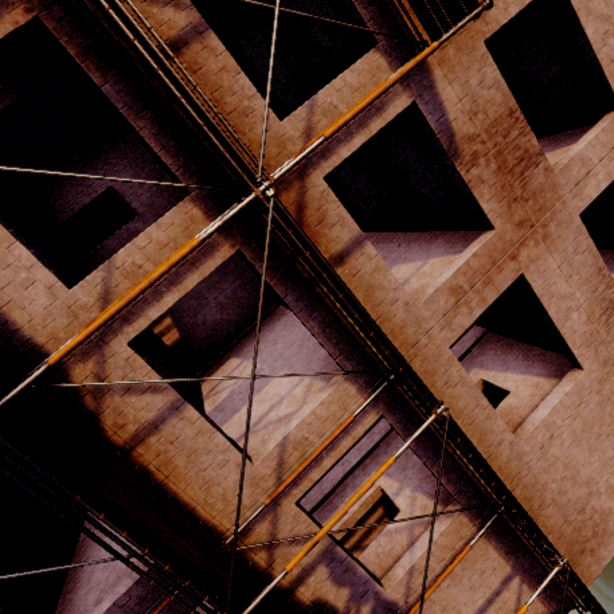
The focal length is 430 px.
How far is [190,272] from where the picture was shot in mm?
6660

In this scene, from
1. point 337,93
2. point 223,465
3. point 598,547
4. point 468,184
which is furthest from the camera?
point 598,547

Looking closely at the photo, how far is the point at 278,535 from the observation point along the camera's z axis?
25.6 ft

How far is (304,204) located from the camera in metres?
6.99

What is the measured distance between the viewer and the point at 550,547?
7690 millimetres

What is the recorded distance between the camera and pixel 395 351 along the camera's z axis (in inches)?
232

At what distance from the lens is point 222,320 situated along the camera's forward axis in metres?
15.0

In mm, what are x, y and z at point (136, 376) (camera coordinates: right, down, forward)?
(-2569, 1030, 6697)

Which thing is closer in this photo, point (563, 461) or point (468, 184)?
point (468, 184)

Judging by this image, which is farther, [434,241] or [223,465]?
[434,241]

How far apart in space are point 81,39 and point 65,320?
3.86m

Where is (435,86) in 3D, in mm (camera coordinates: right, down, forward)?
(2287, -3916, 7302)

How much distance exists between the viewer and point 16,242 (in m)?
5.97

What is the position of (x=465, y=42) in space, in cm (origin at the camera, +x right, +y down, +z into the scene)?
(284, -476, 733)

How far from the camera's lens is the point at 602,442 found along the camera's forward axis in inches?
387

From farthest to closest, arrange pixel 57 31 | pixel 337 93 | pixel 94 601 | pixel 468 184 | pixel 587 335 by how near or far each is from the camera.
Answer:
pixel 587 335 > pixel 94 601 > pixel 468 184 > pixel 337 93 > pixel 57 31

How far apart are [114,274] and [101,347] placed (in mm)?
1087

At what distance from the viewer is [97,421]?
262 inches

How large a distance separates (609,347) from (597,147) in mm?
4396

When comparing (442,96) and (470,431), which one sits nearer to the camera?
(442,96)

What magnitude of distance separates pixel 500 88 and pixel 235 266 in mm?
9709

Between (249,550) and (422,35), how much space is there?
9356mm

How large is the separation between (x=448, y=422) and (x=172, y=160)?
558 cm
